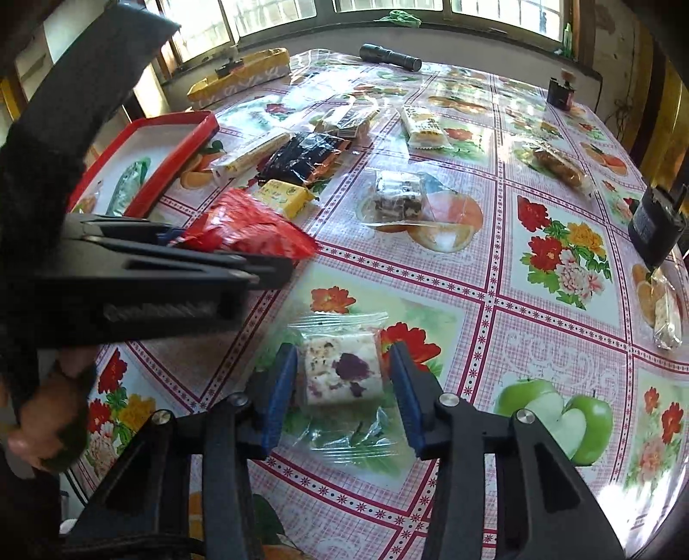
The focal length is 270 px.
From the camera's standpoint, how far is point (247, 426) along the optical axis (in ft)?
0.222

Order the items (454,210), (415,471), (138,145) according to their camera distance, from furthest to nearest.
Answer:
(138,145), (454,210), (415,471)

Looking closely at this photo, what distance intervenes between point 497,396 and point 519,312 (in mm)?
50

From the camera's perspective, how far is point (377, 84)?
1.145 ft

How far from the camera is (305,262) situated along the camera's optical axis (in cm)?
16.4

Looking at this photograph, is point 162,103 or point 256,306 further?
point 162,103

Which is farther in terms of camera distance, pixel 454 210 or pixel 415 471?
pixel 454 210

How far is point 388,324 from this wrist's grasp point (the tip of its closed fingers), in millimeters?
28

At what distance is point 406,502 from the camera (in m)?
0.084

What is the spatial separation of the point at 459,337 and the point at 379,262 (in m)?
0.064

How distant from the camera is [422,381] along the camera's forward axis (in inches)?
3.41

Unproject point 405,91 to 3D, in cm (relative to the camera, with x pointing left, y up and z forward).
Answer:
(-9.8, 29.4, 31.9)

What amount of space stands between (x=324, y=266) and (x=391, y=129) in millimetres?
188

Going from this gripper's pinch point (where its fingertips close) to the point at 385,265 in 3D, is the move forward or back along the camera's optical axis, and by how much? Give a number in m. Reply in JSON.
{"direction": "forward", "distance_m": 0.026}

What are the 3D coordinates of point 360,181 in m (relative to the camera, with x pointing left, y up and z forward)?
(-0.015, 0.082, 0.201)

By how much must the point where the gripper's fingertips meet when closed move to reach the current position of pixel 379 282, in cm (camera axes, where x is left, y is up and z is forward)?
(-2.0, 3.8, 2.0)

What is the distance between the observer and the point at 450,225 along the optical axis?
165 millimetres

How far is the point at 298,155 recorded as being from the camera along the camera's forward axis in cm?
20.4

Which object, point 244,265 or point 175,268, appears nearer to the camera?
point 175,268

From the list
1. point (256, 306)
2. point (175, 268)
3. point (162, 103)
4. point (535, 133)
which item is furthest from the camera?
point (162, 103)

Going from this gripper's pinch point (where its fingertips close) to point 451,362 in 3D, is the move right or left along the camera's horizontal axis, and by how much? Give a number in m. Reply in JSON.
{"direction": "right", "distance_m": 0.053}

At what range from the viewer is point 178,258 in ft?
0.274

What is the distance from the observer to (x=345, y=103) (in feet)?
0.997

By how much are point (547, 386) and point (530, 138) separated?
289mm

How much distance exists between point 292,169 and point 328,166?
3.1 cm

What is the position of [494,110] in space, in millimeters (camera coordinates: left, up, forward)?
(-218, 248, 271)
